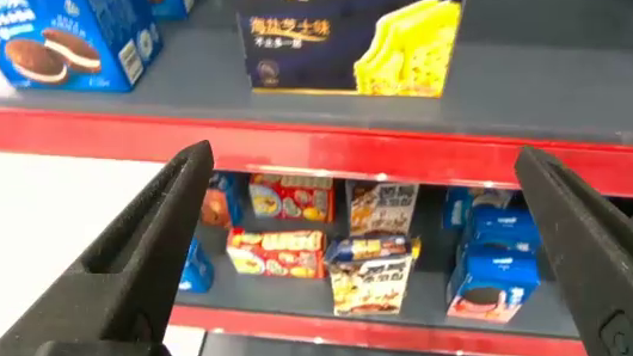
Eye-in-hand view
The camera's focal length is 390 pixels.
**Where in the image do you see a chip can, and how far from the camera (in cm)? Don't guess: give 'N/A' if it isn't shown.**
N/A

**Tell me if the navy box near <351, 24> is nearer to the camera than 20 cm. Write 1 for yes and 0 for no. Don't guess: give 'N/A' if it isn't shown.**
0

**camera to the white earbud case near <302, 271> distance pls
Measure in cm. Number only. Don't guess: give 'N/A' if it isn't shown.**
N/A

